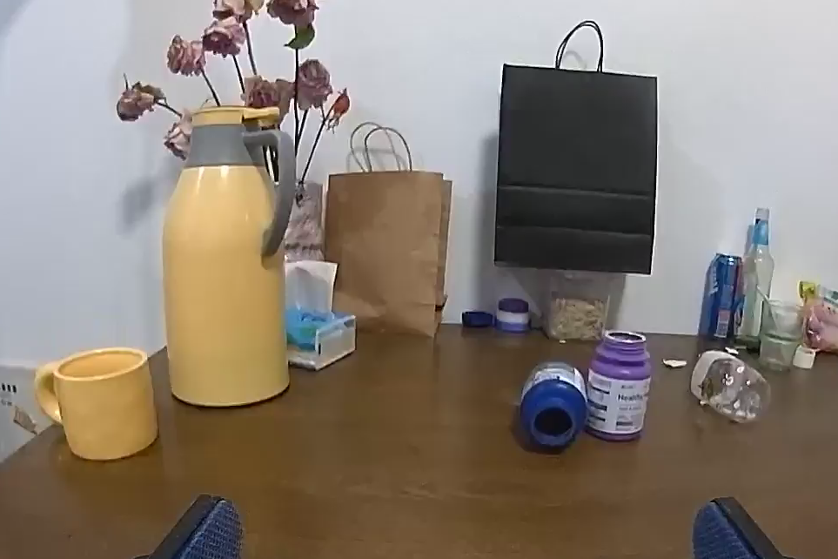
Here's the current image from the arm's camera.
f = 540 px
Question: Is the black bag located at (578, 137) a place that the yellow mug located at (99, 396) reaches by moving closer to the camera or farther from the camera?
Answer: farther

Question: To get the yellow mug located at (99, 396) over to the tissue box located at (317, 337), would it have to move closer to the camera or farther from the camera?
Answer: farther

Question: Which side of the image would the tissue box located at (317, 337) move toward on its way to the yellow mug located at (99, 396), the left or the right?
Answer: left

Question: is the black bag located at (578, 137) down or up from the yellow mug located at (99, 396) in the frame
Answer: up

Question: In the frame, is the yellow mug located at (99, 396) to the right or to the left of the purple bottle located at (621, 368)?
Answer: left

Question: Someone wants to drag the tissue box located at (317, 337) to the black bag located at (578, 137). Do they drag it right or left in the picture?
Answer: right

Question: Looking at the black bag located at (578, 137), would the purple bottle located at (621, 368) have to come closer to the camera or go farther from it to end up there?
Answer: farther

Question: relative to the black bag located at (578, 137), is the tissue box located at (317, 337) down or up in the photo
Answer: down

